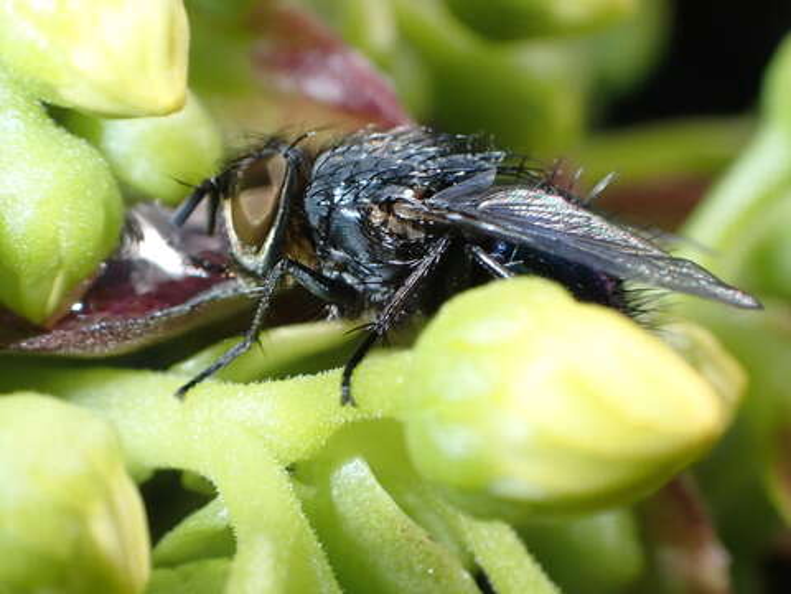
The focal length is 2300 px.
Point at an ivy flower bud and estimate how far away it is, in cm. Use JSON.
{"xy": [551, 401], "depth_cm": 3.3}
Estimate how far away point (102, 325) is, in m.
0.039
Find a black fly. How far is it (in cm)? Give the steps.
Location: (417, 231)
Edges: (180, 212), (758, 306)
Apparent size = √((758 − 180)² + (306 − 212)²) = 586 px
Real size ≈ 1.0 cm
Depth = focal length × real size / apparent size = 2300 × 1.0 / 586 = 3.9 cm
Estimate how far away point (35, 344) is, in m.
0.038
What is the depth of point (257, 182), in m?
0.041
